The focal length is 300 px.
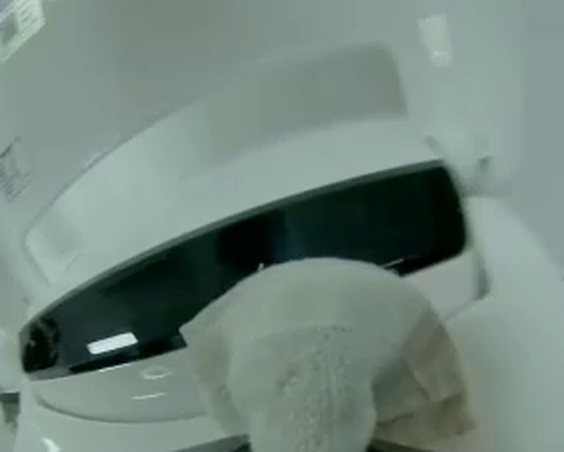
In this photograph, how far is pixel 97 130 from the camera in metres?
0.186

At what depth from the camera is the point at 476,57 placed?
11.9 centimetres

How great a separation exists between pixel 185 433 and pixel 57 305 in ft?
0.400

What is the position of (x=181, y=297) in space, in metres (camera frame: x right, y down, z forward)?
(-0.047, 0.032, 0.133)

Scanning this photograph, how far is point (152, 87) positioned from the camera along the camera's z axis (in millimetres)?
174

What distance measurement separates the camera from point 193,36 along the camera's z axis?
0.163 metres

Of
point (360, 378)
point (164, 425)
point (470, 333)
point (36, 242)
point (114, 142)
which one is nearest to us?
point (360, 378)

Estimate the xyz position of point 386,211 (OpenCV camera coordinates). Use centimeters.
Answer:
(4.2, -0.7, 11.8)

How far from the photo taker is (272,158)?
177 mm

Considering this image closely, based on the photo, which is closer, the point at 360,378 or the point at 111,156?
the point at 360,378

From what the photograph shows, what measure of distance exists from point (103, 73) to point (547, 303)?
0.875 ft

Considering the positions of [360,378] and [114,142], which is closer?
[360,378]

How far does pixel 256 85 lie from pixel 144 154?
0.084 metres

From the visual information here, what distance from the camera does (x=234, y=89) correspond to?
0.564 ft

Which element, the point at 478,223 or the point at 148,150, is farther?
the point at 148,150

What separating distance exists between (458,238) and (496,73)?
0.080 meters

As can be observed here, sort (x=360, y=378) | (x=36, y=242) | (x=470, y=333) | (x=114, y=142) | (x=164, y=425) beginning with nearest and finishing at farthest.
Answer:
1. (x=360, y=378)
2. (x=470, y=333)
3. (x=164, y=425)
4. (x=114, y=142)
5. (x=36, y=242)

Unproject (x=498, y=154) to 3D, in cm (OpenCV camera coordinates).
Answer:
(10.0, -3.8, 12.2)

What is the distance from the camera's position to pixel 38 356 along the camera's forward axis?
16.8cm

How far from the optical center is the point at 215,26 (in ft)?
0.524

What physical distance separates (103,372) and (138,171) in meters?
0.130

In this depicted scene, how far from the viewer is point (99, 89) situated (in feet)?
0.581
